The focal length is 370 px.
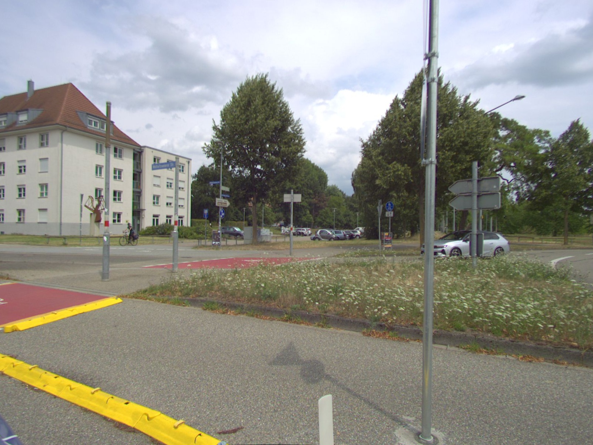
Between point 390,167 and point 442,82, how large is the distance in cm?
2254

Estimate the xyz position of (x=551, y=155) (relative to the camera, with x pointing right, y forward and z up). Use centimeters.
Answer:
(2329, 3548, 597)

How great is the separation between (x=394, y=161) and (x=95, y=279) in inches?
821

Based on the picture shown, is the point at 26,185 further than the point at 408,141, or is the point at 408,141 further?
the point at 26,185

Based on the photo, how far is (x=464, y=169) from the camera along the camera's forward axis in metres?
25.1

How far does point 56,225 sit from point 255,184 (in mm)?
25673

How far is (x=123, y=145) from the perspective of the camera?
151ft

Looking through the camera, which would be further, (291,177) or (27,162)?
(27,162)

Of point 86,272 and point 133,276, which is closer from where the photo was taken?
point 133,276

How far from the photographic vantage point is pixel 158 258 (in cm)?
1643

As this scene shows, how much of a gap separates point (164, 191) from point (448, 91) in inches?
2196

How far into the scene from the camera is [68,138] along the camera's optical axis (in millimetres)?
39010

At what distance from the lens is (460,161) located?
2222cm

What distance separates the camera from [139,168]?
166 ft

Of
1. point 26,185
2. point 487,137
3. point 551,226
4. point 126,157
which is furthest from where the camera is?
point 551,226

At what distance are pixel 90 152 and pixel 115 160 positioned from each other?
12.1 feet

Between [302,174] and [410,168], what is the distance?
745 cm

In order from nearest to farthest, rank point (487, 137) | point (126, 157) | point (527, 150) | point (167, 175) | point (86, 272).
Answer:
point (86, 272) < point (487, 137) < point (527, 150) < point (126, 157) < point (167, 175)

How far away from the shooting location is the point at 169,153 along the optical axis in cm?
5486

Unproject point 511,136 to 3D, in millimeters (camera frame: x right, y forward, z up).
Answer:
(21204, 38148, 8262)

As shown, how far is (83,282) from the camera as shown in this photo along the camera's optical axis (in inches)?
336

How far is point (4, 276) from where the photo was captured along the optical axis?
9.30 m

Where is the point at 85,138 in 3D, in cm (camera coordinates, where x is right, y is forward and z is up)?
(-2437, 4106, 938)
